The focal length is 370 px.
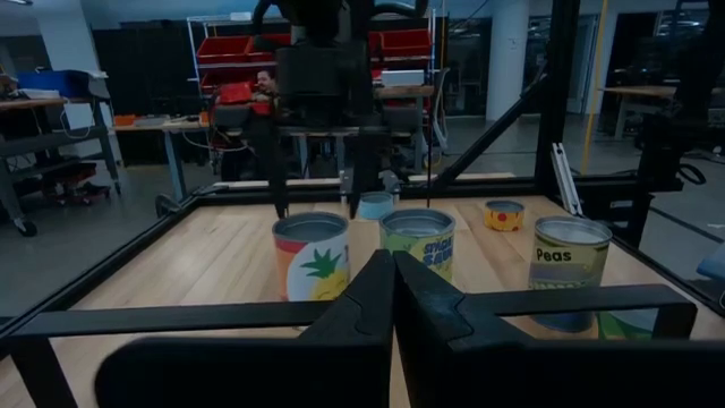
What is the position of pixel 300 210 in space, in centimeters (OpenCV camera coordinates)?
(-12.9, 0.6, 74.0)

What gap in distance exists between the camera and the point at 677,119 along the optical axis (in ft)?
2.293

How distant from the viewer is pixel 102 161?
466.9 centimetres

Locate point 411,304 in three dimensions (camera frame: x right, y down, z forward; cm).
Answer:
(1.0, 2.1, 7.9)

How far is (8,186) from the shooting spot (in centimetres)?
321.3

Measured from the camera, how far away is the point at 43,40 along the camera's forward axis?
403.9 cm

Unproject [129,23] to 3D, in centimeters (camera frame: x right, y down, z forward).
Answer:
(-269.5, -210.7, 415.0)

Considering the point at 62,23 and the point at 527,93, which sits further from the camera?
the point at 62,23

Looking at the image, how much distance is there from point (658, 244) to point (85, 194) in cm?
532.4

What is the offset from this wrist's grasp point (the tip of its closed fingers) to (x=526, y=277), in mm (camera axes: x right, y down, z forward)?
(196, 70, 357)

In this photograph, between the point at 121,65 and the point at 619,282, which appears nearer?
the point at 619,282

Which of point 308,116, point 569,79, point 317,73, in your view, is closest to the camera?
point 317,73

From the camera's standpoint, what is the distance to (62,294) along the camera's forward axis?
0.447 m

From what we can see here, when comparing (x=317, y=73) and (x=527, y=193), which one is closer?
(x=317, y=73)

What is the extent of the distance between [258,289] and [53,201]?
477.6cm

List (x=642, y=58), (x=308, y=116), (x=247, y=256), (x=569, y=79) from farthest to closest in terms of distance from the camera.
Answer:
(x=642, y=58) > (x=569, y=79) > (x=247, y=256) > (x=308, y=116)

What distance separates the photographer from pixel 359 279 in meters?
0.082

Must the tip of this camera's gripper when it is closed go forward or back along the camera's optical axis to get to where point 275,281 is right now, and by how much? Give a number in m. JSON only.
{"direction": "forward", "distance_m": 0.382}

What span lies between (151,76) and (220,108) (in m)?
4.801

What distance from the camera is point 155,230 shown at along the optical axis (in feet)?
2.131

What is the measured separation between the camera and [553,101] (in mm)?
732

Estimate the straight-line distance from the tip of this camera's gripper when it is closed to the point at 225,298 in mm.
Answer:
403

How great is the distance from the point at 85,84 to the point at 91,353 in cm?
429.5

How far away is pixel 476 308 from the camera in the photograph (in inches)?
2.72

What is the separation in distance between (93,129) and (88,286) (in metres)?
4.323

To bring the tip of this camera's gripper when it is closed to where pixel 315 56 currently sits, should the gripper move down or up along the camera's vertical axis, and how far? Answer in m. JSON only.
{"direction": "up", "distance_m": 0.138}

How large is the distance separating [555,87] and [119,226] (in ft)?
12.020
